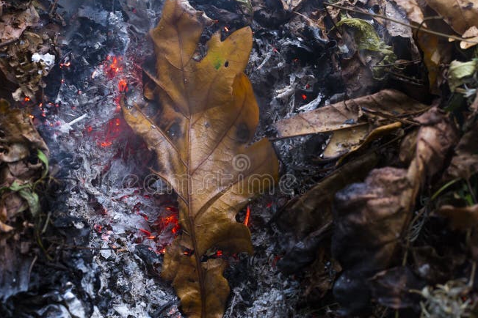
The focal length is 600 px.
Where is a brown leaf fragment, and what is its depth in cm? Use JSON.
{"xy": [385, 209], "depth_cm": 25.7}
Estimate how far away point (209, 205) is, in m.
0.31
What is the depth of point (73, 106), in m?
0.33
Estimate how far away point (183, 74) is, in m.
0.31
